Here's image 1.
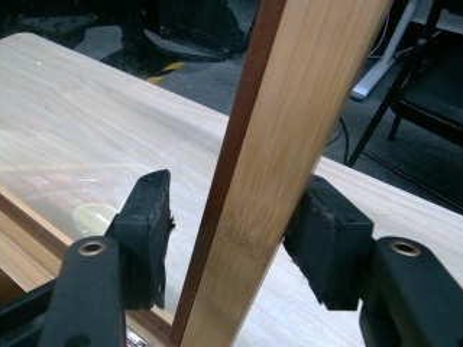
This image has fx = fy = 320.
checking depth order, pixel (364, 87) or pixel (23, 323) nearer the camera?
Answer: pixel (23, 323)
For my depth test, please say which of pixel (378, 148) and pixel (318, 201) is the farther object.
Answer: pixel (378, 148)
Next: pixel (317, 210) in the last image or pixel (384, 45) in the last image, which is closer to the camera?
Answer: pixel (317, 210) in the last image
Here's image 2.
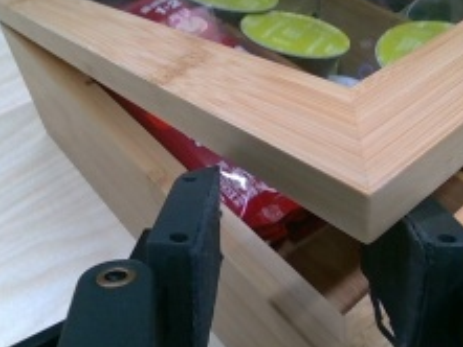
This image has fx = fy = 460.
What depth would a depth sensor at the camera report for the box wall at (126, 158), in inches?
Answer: approximately 6.4 inches
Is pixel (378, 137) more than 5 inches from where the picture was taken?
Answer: no
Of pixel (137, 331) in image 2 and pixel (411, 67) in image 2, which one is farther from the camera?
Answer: pixel (411, 67) in image 2
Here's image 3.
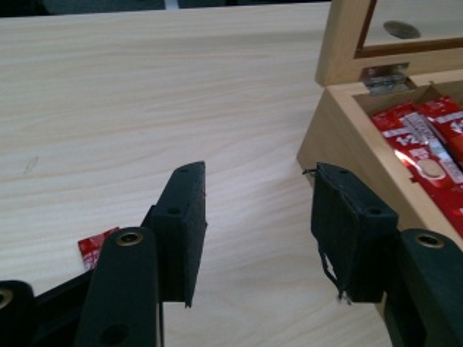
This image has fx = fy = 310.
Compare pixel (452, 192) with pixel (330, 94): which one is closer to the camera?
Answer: pixel (452, 192)
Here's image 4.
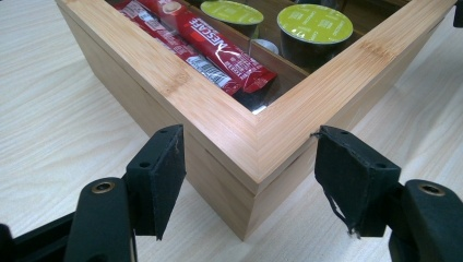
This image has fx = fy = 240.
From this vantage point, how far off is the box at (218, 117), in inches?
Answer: approximately 4.2 inches
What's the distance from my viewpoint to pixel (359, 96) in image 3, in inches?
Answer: approximately 7.9 inches
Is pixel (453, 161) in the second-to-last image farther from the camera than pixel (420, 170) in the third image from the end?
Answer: yes
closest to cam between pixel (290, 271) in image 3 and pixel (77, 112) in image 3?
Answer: pixel (290, 271) in image 3
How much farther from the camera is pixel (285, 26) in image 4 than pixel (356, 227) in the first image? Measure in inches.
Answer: 3.6 inches
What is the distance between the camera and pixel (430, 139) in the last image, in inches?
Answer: approximately 8.2 inches
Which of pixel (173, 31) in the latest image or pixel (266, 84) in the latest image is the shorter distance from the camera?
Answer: pixel (266, 84) in the latest image
